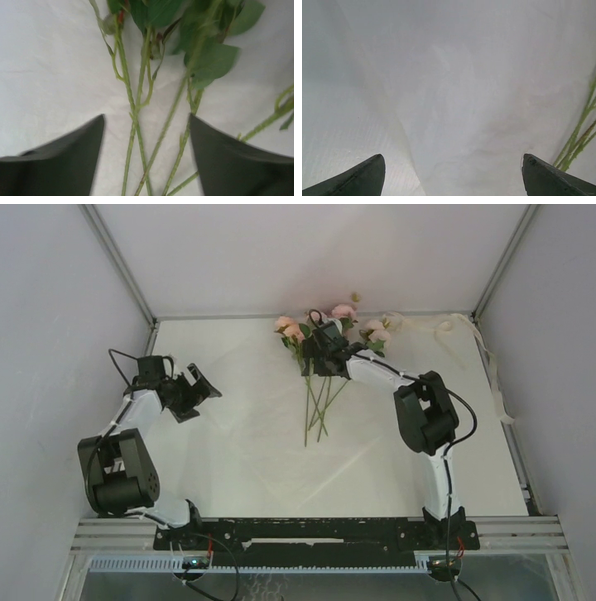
The paper at <474, 108> lies to the gripper's right.
The axial distance from the jaws to the paper at <474, 108> is 4 inches.
